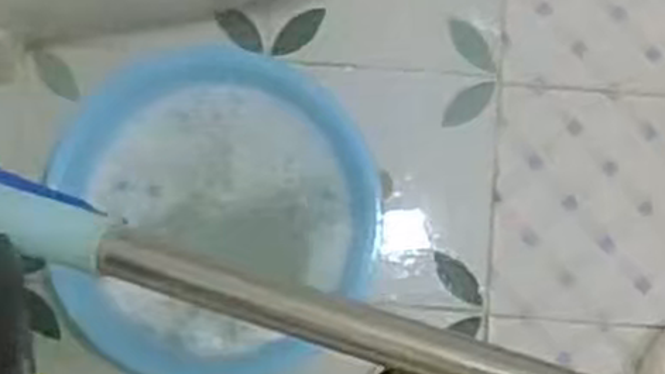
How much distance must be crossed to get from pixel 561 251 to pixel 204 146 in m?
0.47

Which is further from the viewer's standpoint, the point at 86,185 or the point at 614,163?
the point at 614,163

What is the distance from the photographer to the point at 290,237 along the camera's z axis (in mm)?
1291

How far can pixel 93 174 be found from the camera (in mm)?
1233

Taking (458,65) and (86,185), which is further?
(458,65)

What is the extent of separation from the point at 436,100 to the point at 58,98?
1.586 feet

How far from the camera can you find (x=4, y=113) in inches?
53.62

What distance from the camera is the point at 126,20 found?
1.34 metres

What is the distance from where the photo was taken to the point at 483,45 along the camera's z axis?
4.536ft

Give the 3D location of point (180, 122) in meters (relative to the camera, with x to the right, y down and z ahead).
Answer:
(-0.179, -0.076, 1.265)

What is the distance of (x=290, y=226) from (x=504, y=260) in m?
0.29

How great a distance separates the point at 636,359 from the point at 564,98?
13.40 inches

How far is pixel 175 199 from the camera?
1272mm

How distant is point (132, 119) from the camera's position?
125.0cm

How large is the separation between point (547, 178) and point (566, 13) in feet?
0.69

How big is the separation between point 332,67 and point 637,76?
1.276 ft

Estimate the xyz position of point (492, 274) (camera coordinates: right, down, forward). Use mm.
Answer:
(205, 113, 1379)

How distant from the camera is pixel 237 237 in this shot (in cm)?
128.7

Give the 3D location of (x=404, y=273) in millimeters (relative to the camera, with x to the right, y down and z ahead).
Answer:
(93, 111, 1389)

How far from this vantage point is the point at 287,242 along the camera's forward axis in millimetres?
1292
